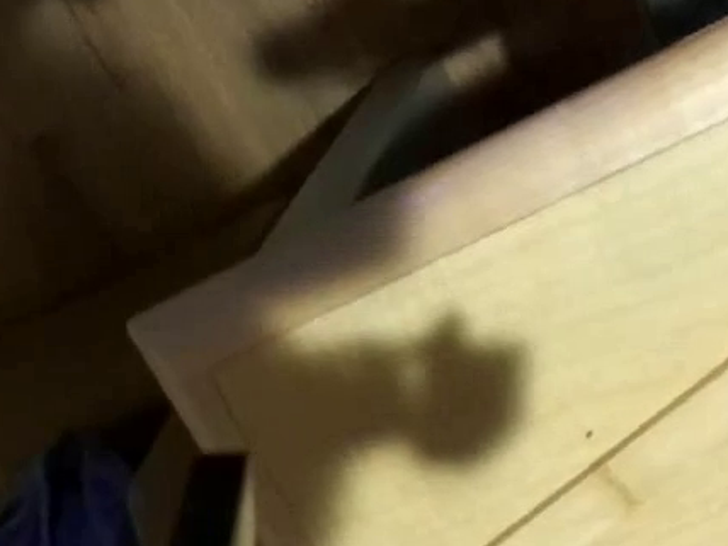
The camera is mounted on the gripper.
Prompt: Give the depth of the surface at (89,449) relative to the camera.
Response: approximately 768mm

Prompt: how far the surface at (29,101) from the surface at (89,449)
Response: approximately 584mm

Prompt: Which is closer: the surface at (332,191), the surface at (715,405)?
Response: the surface at (715,405)

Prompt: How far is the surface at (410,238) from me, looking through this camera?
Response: approximately 437mm

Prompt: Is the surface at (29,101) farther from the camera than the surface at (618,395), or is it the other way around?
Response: the surface at (29,101)

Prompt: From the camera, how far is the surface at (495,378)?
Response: approximately 447mm

